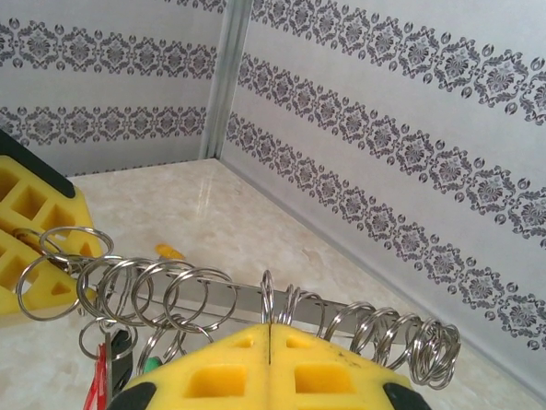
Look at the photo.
Operator: Depth estimate for point <389, 248>, please.
Robot: about 62.4 cm
Operator: Estimate depth: point <521, 306>.
Robot: about 49.8 cm
Operator: Point <506, 370> — depth?
Robot: about 50.9 cm
Operator: Do you think point <400, 81> or point <261, 225> is closer to the camera?
Robot: point <400, 81>
Operator: Of point <497, 354> and point <331, 64>, which has the smaller depth?
Robot: point <497, 354>
Operator: Give an estimate of the distance between point <389, 248> and point <331, 64>.
Robot: about 34.0 cm
